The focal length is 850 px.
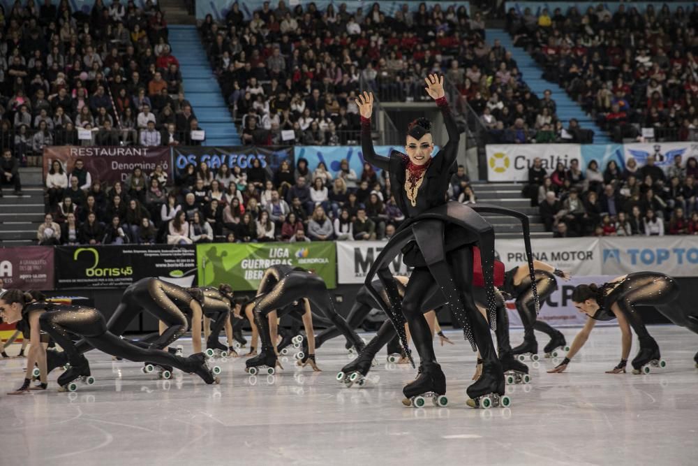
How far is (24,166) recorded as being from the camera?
19625mm

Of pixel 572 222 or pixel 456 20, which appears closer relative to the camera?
pixel 572 222

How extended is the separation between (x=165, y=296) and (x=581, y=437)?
607 cm

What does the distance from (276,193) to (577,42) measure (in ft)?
44.6

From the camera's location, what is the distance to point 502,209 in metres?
6.74

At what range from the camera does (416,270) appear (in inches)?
267

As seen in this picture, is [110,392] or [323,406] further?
[110,392]

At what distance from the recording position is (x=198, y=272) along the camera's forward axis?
57.3 ft

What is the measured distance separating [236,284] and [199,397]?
33.5 feet

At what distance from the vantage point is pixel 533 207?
70.4 ft

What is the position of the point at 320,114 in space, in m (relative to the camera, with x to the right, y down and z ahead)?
(-0.72, -3.04, 21.72)

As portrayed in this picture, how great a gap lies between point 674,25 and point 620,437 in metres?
26.5

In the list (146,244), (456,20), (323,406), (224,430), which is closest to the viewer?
(224,430)

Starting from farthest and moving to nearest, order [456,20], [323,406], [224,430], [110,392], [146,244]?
[456,20], [146,244], [110,392], [323,406], [224,430]

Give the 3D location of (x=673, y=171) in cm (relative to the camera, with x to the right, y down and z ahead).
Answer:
(839, -159, 2197)

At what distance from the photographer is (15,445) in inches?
205

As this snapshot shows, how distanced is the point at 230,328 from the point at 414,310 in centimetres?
671

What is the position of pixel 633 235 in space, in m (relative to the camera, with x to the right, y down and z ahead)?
(6.77, 0.05, 20.19)

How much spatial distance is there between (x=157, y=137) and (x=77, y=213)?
2891 millimetres

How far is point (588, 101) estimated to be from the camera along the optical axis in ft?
84.1

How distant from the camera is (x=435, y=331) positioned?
512 inches

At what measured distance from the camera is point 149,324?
56.7 ft

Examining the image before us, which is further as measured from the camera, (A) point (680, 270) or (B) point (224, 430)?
(A) point (680, 270)
